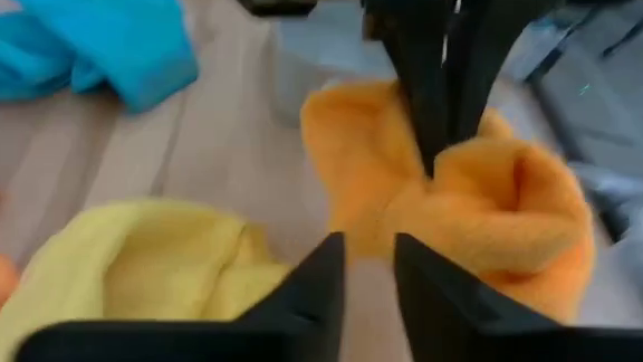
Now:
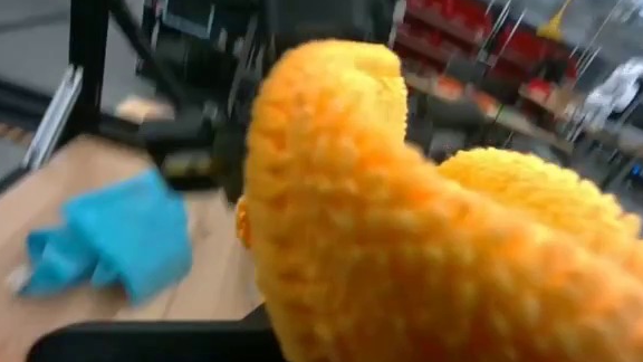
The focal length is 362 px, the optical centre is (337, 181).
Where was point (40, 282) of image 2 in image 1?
[1, 83]
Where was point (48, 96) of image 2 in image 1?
out of view
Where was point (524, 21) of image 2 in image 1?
out of view
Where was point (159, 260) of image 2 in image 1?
[155, 61]
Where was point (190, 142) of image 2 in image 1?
moved
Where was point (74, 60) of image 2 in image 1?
out of view
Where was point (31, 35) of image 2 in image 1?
out of view
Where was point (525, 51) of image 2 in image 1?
out of view
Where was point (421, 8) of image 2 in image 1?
out of view
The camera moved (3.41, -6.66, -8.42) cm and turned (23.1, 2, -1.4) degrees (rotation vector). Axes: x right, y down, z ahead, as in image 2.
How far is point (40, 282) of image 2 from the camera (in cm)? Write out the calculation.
Same point in image 1: (1, 83)
Lens distortion: small
Without the rotation = (1, 83) rotated by (-23.1, -2, 1.4) degrees = (-12, 222)
Parallax in y = 222 - 282 = -60 px
Pixels from centre = 222 - 181 = 41 px
Depth = (focal length * move down - pixels from centre * move ahead) / parallax = (362 * (-6.66) - 41 * (-8.42)) / (-60) = (-2410.92 - (-345.22)) / (-60) = -2065.7 / (-60) = 34.4 cm
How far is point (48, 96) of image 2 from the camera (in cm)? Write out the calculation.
Same point in image 1: out of view, so can't triangulate
Estimated depth ~ 58.3 cm
